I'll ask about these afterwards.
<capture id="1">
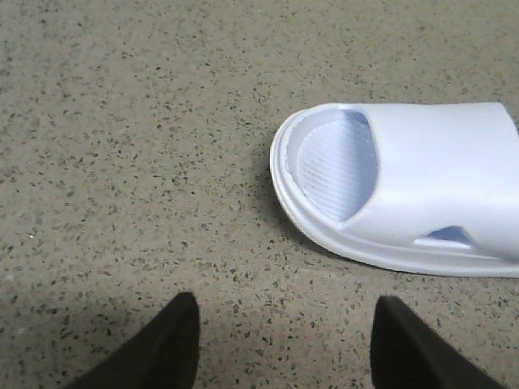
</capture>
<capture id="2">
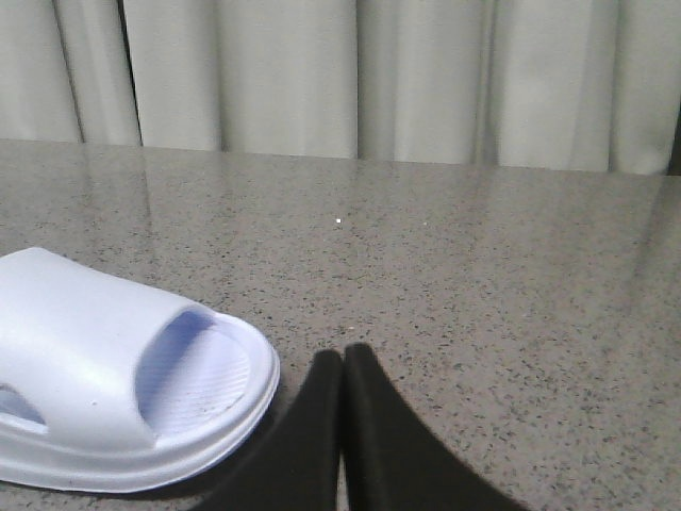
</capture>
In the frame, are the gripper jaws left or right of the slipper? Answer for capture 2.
right
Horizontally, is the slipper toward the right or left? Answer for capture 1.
right
